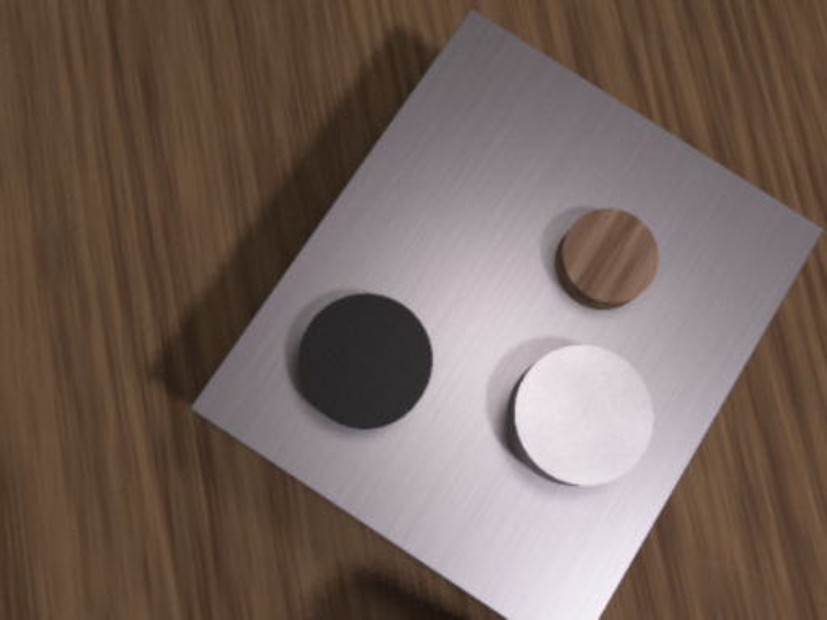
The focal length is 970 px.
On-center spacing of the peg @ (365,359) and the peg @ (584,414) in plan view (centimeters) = 8cm
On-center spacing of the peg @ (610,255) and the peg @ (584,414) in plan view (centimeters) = 6cm
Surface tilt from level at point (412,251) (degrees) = 0°
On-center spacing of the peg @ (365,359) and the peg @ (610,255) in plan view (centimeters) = 10cm
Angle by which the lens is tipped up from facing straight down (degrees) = 11°
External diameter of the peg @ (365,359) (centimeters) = 5cm
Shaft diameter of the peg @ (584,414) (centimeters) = 5cm
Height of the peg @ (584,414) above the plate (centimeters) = 2cm
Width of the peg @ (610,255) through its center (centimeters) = 4cm
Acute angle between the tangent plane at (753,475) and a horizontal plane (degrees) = 0°
